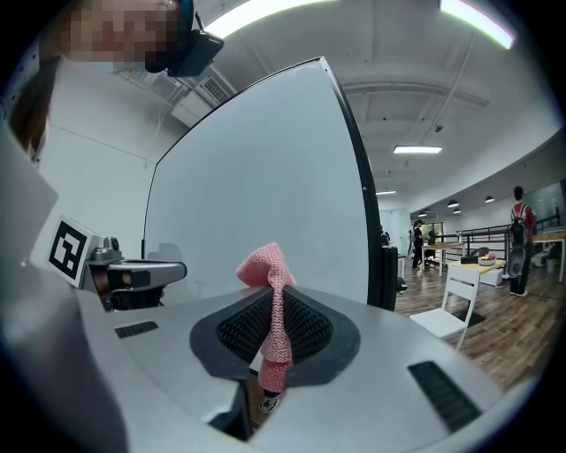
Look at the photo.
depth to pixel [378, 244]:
16.8cm
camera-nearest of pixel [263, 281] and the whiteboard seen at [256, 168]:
Pixel [263, 281]
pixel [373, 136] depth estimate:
239.1cm
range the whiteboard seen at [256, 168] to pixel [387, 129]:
356.2cm
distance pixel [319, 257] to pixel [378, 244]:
9.0cm
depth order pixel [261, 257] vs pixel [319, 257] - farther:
Pixel [319, 257]
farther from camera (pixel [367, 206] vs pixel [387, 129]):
Pixel [387, 129]
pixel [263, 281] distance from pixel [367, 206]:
17.4cm
